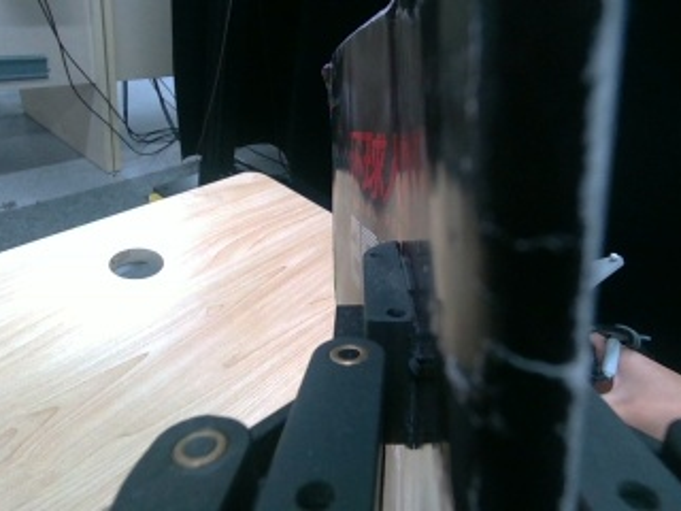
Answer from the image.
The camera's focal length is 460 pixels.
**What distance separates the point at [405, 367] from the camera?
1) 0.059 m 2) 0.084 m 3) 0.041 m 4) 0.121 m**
2

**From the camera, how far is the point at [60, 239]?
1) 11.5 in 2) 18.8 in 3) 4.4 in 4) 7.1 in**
2

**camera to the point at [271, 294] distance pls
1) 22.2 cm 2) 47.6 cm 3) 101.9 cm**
2

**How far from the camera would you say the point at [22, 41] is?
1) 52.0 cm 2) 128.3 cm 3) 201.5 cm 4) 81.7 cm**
2

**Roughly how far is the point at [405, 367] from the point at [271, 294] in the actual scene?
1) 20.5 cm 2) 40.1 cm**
2

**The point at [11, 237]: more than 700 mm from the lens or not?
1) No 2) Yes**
2

